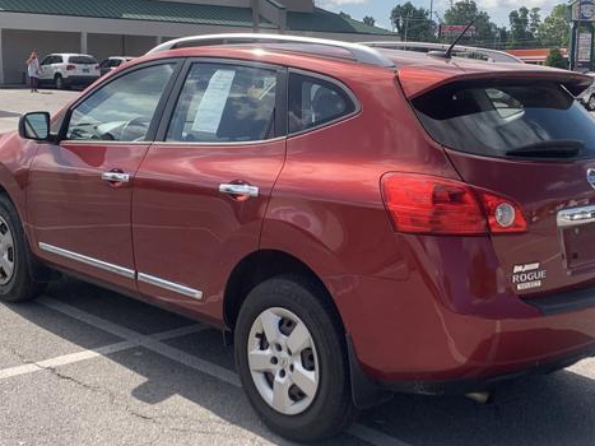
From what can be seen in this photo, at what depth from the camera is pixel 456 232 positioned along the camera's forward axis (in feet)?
10.9

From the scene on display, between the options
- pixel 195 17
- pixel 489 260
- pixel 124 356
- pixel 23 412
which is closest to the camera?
pixel 489 260

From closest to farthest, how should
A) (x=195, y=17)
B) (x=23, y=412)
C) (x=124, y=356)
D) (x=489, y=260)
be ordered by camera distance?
(x=489, y=260) → (x=23, y=412) → (x=124, y=356) → (x=195, y=17)

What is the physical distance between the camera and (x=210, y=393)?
14.6 feet

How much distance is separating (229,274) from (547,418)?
5.82 feet

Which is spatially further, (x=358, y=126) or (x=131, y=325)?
(x=131, y=325)

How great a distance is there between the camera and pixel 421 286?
130 inches

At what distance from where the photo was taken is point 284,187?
378cm

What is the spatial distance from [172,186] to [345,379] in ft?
4.62

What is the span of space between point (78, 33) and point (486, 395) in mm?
51393

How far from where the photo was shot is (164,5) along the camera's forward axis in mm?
54190

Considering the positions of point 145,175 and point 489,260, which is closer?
point 489,260

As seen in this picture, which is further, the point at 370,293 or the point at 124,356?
the point at 124,356

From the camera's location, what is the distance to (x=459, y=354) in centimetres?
331

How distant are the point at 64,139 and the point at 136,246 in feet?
3.56

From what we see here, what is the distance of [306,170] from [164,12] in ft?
170

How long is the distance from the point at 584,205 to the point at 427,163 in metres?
0.79

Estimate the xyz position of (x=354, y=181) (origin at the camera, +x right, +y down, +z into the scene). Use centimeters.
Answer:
(24, -18, 356)

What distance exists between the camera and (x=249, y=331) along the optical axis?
158 inches

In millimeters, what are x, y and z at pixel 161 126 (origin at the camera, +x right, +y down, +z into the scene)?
(-746, -526, 4607)

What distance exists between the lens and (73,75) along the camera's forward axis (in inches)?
1609

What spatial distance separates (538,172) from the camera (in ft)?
11.7

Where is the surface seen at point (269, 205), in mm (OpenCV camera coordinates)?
(-128, -78, 3820)
